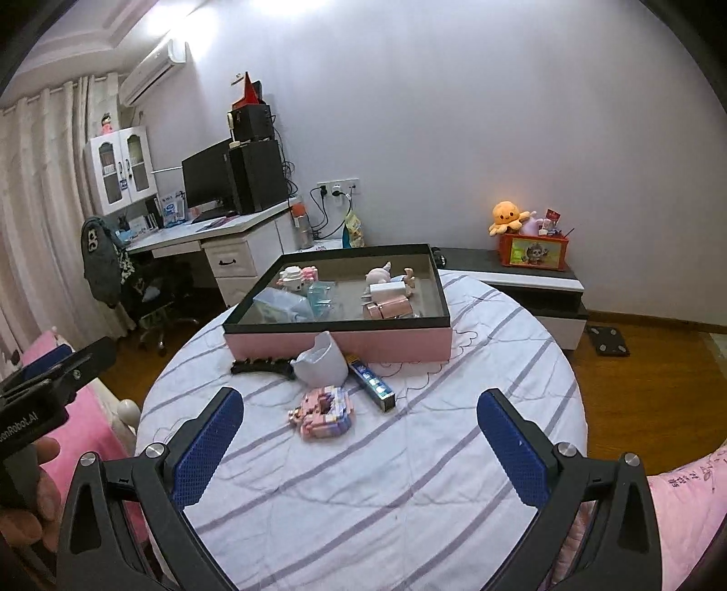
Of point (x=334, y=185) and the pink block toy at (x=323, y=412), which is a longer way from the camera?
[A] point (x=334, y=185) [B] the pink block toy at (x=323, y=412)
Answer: A
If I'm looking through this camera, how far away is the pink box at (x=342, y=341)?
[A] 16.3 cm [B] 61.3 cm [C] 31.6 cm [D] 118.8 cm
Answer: C
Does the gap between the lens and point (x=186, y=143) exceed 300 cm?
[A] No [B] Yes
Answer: A
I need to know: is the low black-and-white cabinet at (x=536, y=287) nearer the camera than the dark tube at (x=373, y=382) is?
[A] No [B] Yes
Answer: A
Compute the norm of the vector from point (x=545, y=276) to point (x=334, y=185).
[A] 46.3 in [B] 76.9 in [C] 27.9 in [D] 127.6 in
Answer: A
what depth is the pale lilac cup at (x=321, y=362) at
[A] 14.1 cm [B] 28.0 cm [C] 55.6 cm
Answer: B
